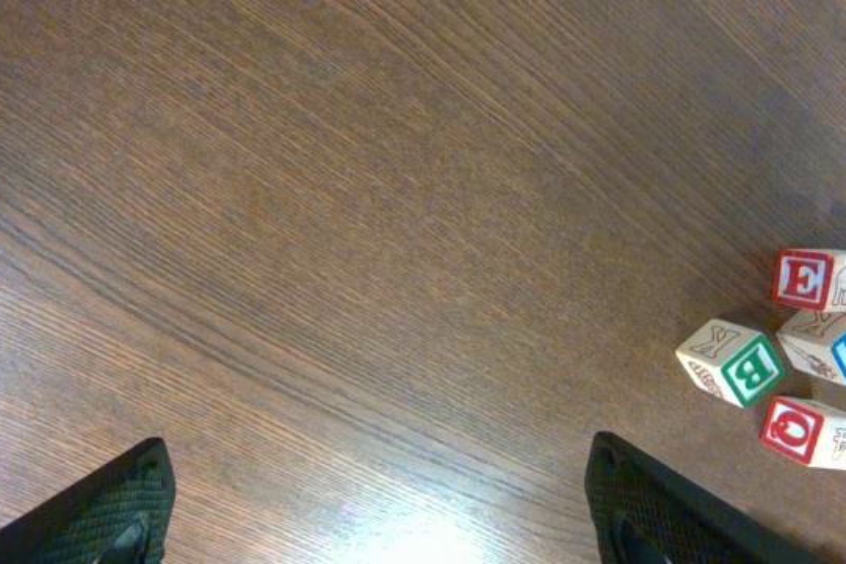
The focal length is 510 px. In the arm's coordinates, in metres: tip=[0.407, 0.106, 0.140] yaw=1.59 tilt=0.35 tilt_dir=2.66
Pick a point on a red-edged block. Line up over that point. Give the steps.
Red-edged block: at (795, 423)
Spot straight below the gripper: (325, 308)
Gap right in the picture ~ 0.263 m
Gap up in the picture ~ -0.069 m
Picture right, in the arm's axes = (cos(yaw), sin(yaw)) = (cos(1.59), sin(1.59)) = (-0.019, 1.000)
Picture up, in the arm's axes = (-sin(yaw), cos(yaw)) = (-1.000, -0.019)
Move = gap right * picture right + gap up * picture up = 0.263 * (-0.019, 1.000) + (-0.069) * (-1.000, -0.019) = (0.064, 0.264) m
Target = tip + move = (0.407, 0.106) + (0.064, 0.264) = (0.471, 0.370) m
Distance to move = sqrt(0.064**2 + 0.264**2) = 0.272 m
Lined up to begin with (within 0.02 m)? 0.272 >= 0.02, so no
